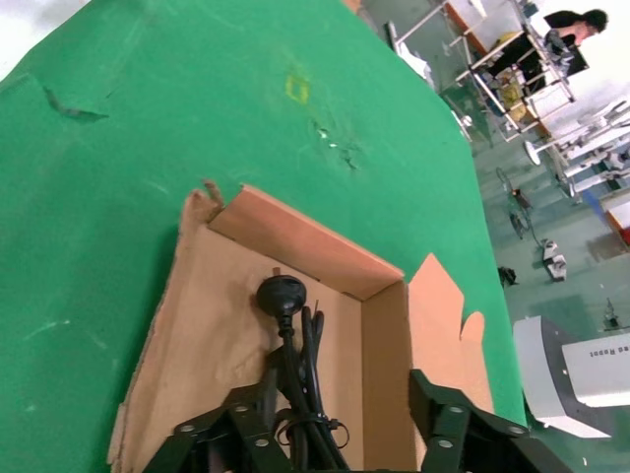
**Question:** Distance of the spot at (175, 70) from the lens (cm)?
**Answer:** roughly 33.7 cm

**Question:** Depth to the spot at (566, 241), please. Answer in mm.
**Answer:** roughly 4193 mm

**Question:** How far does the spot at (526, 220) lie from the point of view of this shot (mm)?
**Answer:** roughly 3575 mm

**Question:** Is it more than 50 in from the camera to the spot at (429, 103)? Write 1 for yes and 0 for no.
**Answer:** 0

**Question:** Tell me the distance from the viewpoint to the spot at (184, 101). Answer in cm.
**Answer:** roughly 33.0 cm

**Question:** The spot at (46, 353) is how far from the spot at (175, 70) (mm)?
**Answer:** roughly 250 mm

